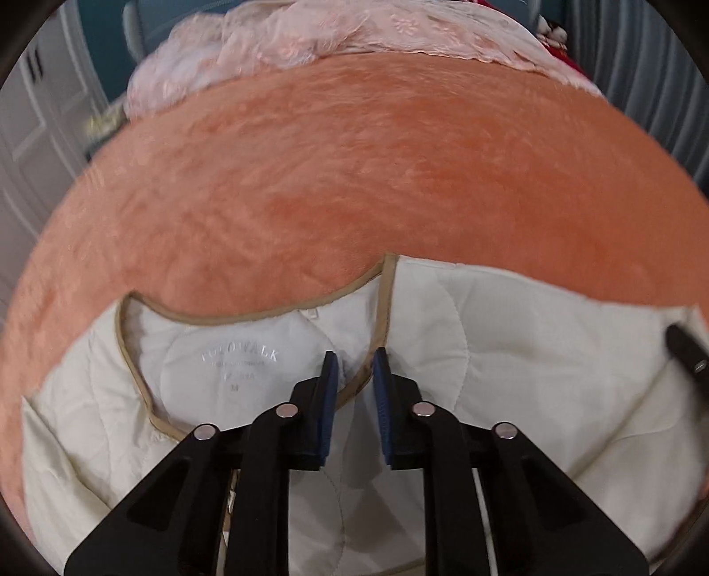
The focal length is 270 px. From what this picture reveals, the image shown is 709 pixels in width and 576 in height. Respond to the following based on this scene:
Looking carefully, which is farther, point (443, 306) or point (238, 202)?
point (238, 202)

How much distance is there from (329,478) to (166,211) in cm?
26.3

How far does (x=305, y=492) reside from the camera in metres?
0.09

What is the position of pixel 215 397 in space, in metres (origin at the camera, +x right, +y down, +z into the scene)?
(-0.067, 0.053, 0.111)

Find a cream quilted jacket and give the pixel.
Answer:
(510, 355)

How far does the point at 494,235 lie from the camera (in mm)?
159

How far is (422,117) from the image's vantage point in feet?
0.85

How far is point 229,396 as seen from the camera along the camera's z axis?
0.360ft

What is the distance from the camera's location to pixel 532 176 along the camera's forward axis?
0.19 meters

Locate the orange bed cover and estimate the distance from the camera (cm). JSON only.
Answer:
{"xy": [355, 177], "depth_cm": 20.1}

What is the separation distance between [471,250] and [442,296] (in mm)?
50

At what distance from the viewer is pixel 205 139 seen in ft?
0.99

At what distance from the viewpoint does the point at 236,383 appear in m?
0.11

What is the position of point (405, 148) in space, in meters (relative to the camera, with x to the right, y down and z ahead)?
(0.046, -0.125, 0.221)

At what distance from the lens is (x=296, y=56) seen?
48.9cm

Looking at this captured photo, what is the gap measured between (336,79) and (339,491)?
1.751 feet

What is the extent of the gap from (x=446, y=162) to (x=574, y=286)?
14.3 cm

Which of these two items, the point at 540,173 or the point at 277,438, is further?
the point at 540,173

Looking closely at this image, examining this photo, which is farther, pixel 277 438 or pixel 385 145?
pixel 385 145
